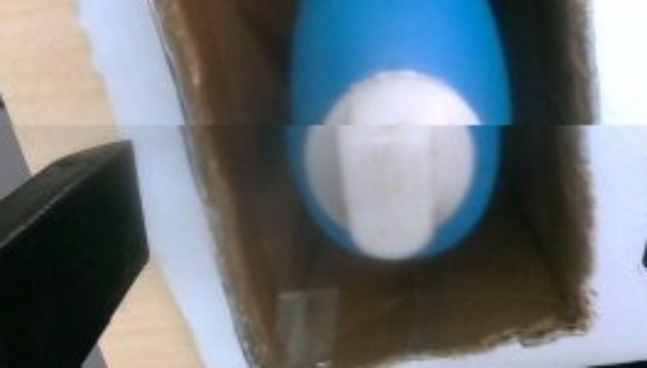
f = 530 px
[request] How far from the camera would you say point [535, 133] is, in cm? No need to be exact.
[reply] 15 cm
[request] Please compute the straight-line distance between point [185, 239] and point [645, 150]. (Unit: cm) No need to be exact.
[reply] 27 cm
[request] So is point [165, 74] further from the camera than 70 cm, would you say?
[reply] no
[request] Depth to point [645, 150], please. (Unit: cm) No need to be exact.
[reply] 28 cm
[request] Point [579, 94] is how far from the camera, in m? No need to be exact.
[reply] 0.12 m
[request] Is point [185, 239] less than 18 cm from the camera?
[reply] no
